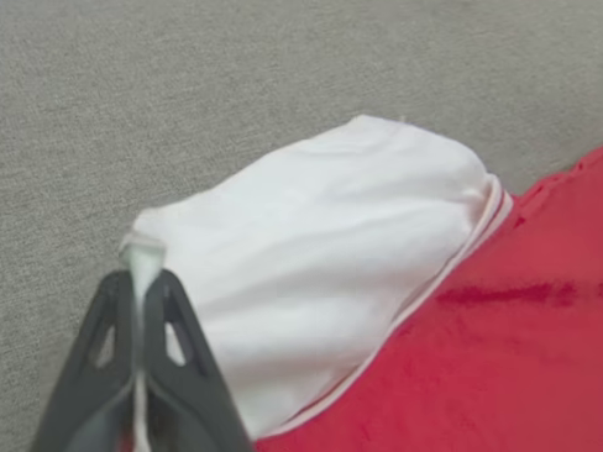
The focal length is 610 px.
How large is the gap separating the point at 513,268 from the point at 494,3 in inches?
9.01

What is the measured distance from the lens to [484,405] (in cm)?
22.6

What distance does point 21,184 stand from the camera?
20.5 centimetres

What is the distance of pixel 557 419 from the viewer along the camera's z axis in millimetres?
235

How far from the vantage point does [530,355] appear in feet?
0.81

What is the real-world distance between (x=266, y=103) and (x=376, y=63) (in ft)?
0.25

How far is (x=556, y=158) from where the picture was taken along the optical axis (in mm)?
342

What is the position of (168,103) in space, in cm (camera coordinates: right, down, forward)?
(-5.6, -5.4, 25.9)

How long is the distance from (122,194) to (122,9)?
4.67 inches

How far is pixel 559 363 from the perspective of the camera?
248 millimetres

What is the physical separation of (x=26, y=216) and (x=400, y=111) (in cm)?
19.0

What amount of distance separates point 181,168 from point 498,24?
9.88 inches

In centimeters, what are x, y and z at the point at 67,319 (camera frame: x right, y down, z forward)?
(-7.4, 3.0, 18.4)

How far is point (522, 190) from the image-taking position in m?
0.31

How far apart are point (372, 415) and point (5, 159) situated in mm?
156

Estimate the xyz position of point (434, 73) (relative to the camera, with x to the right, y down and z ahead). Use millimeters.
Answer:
(66, -79, 348)

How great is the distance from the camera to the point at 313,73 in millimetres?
308

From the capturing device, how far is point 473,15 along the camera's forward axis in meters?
0.40
